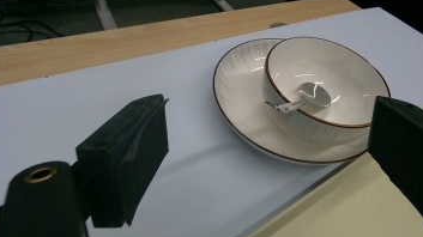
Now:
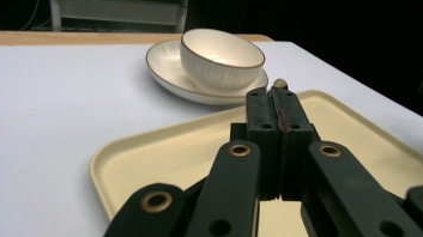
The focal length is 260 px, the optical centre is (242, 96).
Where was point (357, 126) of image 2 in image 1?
out of view
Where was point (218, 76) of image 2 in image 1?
[331, 137]
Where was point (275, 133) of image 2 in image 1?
on the gripper
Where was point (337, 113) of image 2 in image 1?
out of view
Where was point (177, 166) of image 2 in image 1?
out of view
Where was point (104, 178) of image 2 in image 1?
out of view
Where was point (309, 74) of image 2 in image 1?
[420, 69]
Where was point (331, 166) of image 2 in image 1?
on the gripper
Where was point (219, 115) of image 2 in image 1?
[329, 189]
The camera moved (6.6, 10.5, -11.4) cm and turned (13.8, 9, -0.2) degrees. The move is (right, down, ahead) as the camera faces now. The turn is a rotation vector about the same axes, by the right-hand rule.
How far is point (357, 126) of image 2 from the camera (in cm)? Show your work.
In image 1: out of view, so can't triangulate
Estimated depth ≈ 40.9 cm
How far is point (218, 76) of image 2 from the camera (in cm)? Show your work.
In image 1: (331, 137)
Lens distortion: small
Corrected for the turn = (331, 137) rotated by (-13.8, -9, 0.2) degrees = (291, 202)
Parallax in y = 202 - 76 = 126 px
Pixels from centre = 202 - 96 = 106 px
Depth = (focal length · move down - pixels from centre · move ahead) / parallax = (260 · 10.5 - 106 · (-11.4)) / 126 = (2730 - (-1208.4)) / 126 = 3938.4 / 126 = 31.3 cm
